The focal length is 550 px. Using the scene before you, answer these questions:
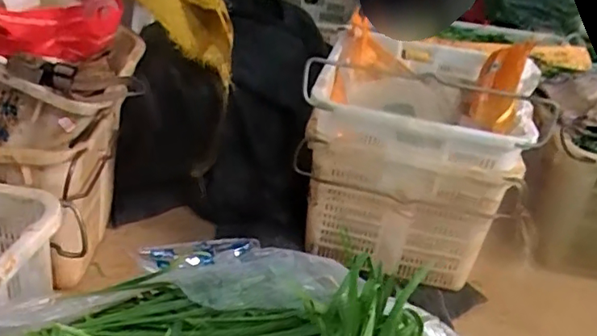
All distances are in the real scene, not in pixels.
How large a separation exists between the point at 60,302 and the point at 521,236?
0.988 metres

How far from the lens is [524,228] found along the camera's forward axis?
1.236m

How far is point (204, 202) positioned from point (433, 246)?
52.9cm

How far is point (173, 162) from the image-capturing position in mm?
1230

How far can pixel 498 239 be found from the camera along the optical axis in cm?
126.6

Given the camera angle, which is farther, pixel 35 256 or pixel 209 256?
pixel 35 256

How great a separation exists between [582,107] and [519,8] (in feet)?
4.359

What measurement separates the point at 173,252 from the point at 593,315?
3.077 feet

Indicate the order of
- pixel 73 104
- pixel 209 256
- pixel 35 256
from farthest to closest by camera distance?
1. pixel 73 104
2. pixel 35 256
3. pixel 209 256

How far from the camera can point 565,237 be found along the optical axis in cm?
127.3

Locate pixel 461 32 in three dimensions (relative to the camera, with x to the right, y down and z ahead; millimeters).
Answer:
(574, -475, 1932)

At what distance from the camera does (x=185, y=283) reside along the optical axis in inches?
26.86

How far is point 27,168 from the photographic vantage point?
92.0 cm

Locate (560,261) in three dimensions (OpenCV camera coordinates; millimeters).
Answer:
(614, 218, 1289)

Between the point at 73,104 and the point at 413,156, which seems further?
the point at 413,156

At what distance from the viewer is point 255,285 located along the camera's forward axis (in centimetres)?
66.7

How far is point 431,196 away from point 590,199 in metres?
0.391

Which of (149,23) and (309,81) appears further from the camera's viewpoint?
(149,23)

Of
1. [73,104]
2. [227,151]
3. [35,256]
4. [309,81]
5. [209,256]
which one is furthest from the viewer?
[227,151]

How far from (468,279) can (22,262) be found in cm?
95.8

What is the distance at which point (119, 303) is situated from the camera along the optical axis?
2.289ft

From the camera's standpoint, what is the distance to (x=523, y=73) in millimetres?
1262

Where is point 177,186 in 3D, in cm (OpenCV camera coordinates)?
(-28.1, 4.2, 128.0)
